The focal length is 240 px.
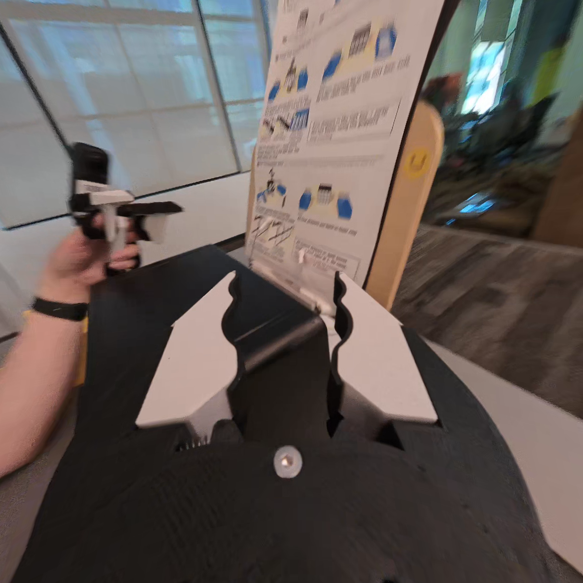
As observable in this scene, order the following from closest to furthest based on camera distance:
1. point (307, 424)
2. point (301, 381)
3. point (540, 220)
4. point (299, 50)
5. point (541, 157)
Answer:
point (301, 381)
point (307, 424)
point (299, 50)
point (540, 220)
point (541, 157)

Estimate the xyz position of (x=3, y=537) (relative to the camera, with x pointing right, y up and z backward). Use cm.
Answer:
(-32.7, -27.9, -27.8)

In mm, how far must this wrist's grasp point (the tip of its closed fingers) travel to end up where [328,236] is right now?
176

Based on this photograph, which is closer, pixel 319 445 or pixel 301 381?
pixel 319 445

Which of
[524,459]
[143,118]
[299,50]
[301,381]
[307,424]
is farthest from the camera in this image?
[143,118]

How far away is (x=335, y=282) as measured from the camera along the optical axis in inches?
4.93

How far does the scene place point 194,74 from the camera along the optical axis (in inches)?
96.98

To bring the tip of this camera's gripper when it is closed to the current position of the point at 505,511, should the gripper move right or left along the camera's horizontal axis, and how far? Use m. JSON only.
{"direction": "right", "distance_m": 0.042}

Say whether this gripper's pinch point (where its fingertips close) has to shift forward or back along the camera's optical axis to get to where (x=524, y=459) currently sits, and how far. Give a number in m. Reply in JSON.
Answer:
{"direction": "forward", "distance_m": 0.115}

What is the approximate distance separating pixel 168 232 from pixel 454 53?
18.098ft

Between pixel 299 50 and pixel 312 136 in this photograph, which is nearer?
pixel 312 136

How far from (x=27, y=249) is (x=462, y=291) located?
3539 mm

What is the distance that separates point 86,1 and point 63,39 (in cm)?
35.5

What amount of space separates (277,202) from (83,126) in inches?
111.32

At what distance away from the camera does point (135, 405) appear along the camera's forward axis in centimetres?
6.5

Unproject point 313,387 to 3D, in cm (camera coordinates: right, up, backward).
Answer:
(1.9, -8.3, -21.1)

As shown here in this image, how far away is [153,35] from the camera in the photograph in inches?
86.71

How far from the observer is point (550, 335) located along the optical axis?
4.074 ft

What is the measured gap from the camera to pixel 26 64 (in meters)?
1.857

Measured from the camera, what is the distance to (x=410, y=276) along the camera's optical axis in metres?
1.889

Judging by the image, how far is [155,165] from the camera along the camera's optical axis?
2.533 metres

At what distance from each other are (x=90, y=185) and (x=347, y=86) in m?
0.379

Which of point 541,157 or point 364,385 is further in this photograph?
point 541,157

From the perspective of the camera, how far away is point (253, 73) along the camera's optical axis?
2.757 meters

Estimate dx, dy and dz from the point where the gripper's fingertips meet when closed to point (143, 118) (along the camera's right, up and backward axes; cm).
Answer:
(-142.3, 165.1, -220.1)

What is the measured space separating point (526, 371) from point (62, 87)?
3.678 metres

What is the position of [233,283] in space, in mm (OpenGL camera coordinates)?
(-28, 4, -118)
